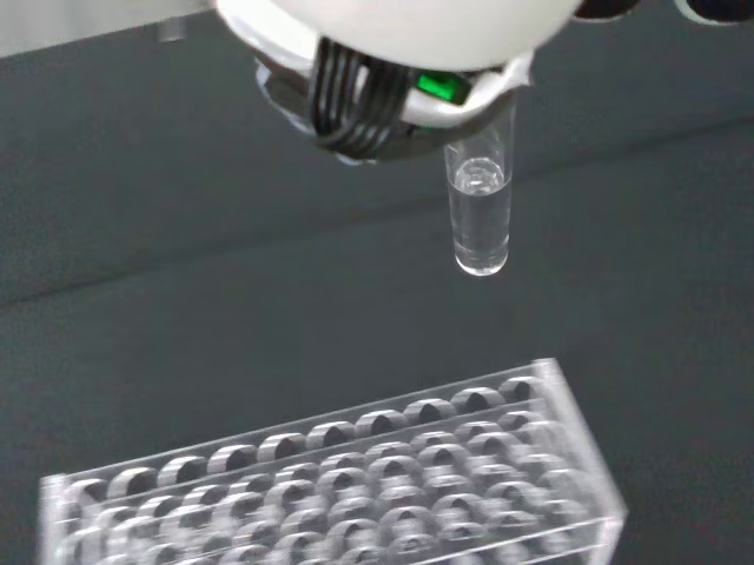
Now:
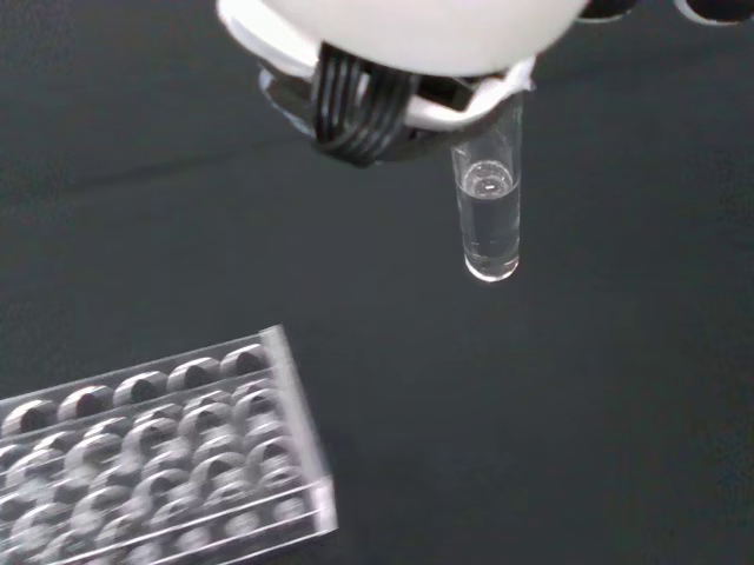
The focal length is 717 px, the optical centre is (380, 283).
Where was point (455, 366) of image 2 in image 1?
[713, 405]
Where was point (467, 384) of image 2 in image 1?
[728, 424]
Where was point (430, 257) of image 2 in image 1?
[674, 292]
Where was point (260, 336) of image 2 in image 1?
[533, 366]
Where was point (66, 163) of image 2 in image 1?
[314, 204]
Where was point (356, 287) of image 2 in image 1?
[598, 322]
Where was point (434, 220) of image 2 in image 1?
[674, 255]
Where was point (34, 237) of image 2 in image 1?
[293, 271]
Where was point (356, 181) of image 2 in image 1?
[587, 217]
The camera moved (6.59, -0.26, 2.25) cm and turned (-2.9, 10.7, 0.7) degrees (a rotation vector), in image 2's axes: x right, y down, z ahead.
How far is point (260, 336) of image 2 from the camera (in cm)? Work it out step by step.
In image 1: (533, 366)
Lens distortion: small
Corrected for the turn = (533, 366) rotated by (2.9, -10.7, -0.7) degrees = (397, 327)
Shift in x = 397 - 260 = 137 px
Pixels from centre = 397 - 380 = 17 px
Depth = (focal length * move right - pixels from centre * move ahead) / shift = (717 * 6.59 - 17 * 2.25) / 137 = (4725.03 - 38.25) / 137 = 4686.78 / 137 = 34.2 cm
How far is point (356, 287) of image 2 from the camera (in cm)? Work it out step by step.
In image 1: (598, 322)
Lens distortion: small
Corrected for the turn = (598, 322) rotated by (2.9, -10.7, -0.7) degrees = (458, 283)
Shift in x = 458 - 356 = 102 px
Pixels from centre = 458 - 380 = 78 px
Depth = (focal length * move right - pixels from centre * move ahead) / shift = (717 * 6.59 - 78 * 2.25) / 102 = (4725.03 - 175.5) / 102 = 4549.53 / 102 = 44.6 cm
